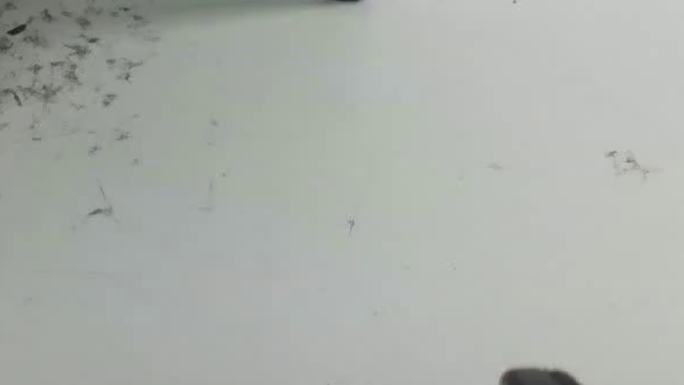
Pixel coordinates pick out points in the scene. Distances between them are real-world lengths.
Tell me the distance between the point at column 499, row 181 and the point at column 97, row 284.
12.4 cm
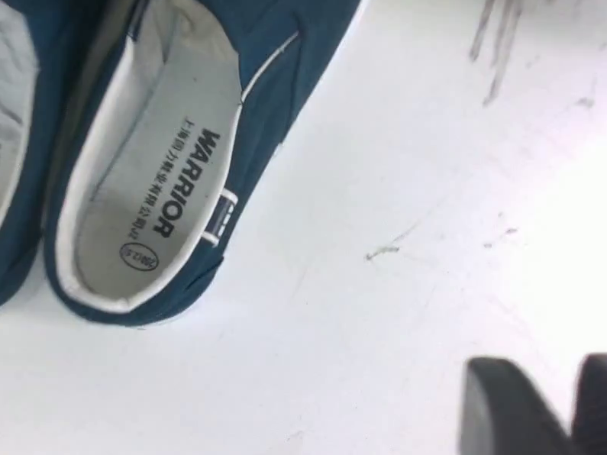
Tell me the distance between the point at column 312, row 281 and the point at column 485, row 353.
9.1 cm
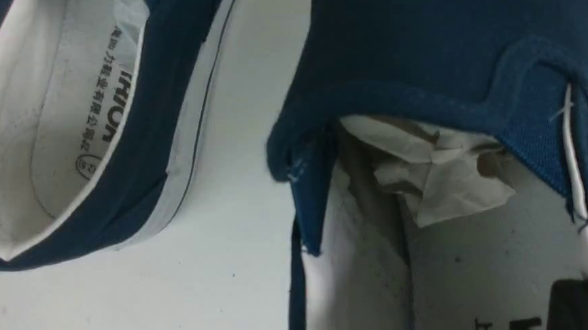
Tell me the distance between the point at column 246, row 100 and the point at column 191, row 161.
3.8 cm
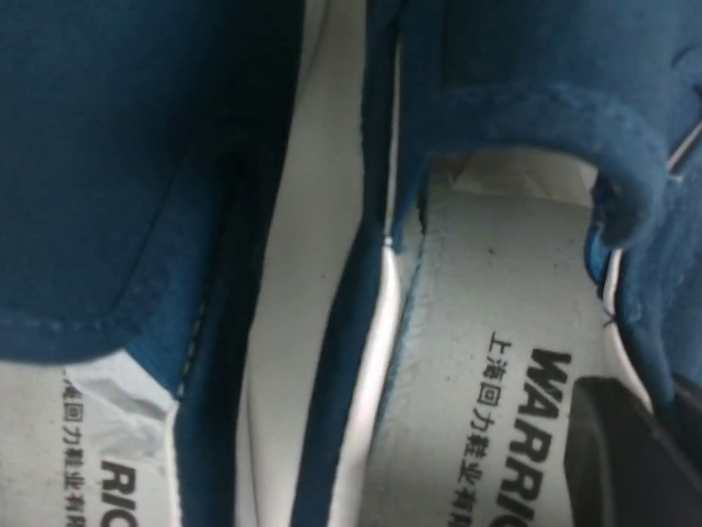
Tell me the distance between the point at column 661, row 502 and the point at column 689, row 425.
2.0 cm
